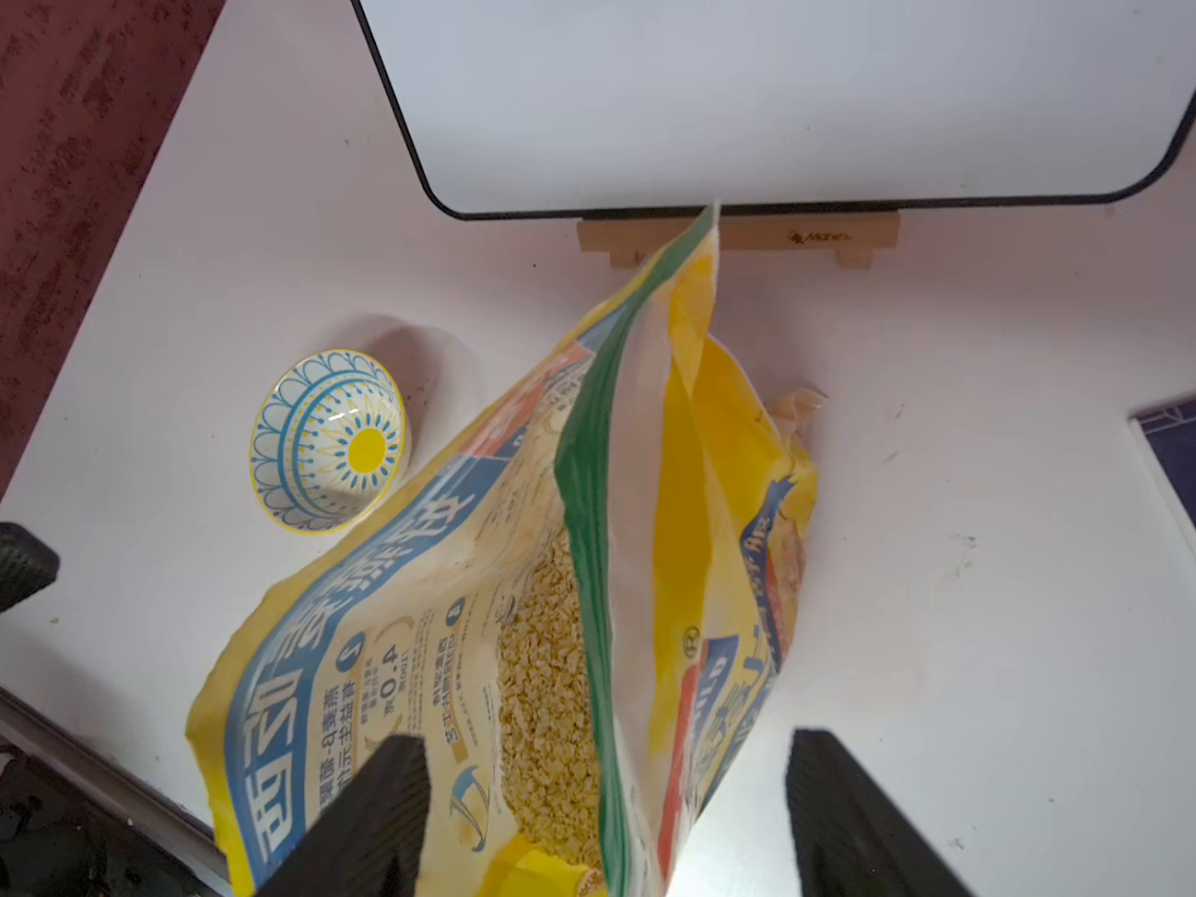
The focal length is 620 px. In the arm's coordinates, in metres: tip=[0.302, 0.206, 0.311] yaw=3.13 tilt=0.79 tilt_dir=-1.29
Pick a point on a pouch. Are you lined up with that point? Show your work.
Pouch: pixel (348, 690)
Going straight down, the gripper lands at: (671, 717)
Error right in the image ≈ -0.102 m
Error up in the image ≈ 0.001 m
Image right, in the arm's axes = (cos(yaw), sin(yaw)) = (cos(3.13), sin(3.13)) = (-1.000, 0.012)
Image up, in the arm's axes = (-sin(yaw), cos(yaw)) = (-0.012, -1.000)
Move = error right × image right + error up × image up = -0.102 × (-1.000, 0.012) + 0.001 × (-0.012, -1.000) = (0.102, -0.002) m
Target = tip + move = (0.302, 0.206) + (0.102, -0.002) = (0.404, 0.204) m
Distance to move = √(0.102² + (-0.002)²) = 0.102 m
Lined up (within 0.02 m)? 0.102 ≥ 0.02, so no
